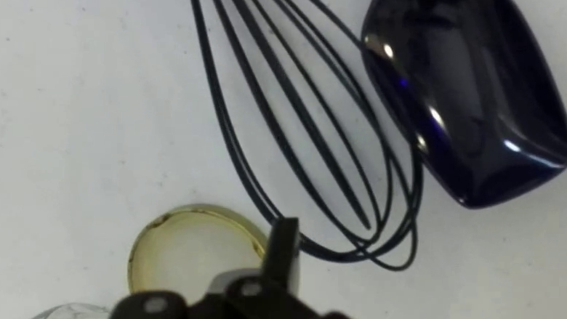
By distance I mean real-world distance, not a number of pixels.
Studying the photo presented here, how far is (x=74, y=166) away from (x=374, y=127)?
13.3 cm

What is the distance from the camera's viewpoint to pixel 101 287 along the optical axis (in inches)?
10.00

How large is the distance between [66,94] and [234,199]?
0.085 metres

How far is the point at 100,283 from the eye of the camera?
0.254 metres

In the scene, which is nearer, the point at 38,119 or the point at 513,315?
the point at 513,315

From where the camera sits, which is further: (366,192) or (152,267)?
(152,267)

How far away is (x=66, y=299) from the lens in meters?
0.261

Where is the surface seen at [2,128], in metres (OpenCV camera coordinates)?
(-0.122, -0.013, 0.253)

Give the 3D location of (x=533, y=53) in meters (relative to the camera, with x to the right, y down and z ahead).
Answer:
(0.078, -0.033, 0.160)

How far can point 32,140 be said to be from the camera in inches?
9.84

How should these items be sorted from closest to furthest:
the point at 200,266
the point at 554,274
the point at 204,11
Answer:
the point at 554,274, the point at 204,11, the point at 200,266

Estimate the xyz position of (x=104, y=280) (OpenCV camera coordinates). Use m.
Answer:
(-0.080, 0.055, 0.253)

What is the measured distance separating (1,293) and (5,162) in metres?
0.065

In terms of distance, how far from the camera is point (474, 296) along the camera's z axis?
205 mm

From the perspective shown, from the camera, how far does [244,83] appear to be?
0.216 m

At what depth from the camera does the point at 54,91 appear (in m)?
0.242

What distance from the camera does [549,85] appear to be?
158 millimetres

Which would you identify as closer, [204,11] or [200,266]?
[204,11]

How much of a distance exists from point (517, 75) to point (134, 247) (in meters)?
0.171

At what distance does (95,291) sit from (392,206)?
0.469 feet

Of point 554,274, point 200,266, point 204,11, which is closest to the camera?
point 554,274

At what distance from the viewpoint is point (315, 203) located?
0.711ft

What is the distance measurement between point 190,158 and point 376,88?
91 millimetres
